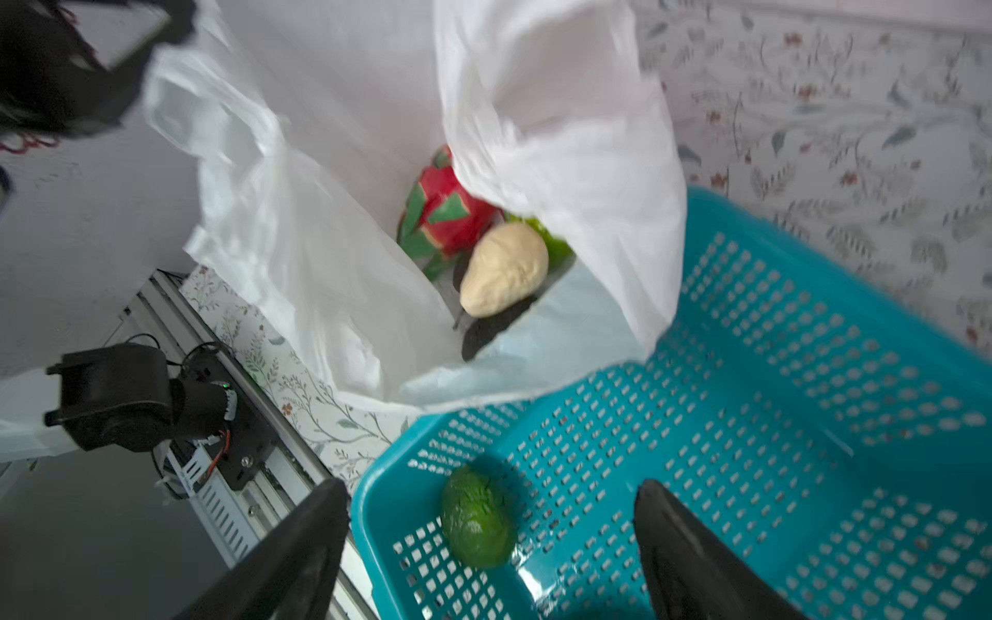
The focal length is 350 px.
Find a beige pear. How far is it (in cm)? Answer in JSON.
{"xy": [508, 265], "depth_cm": 29.0}
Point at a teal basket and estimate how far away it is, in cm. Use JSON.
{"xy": [801, 409], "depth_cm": 27.7}
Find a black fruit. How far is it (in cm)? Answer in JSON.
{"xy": [477, 332], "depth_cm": 32.5}
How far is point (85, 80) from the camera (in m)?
0.178
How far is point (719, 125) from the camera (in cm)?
38.3
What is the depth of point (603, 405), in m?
0.321
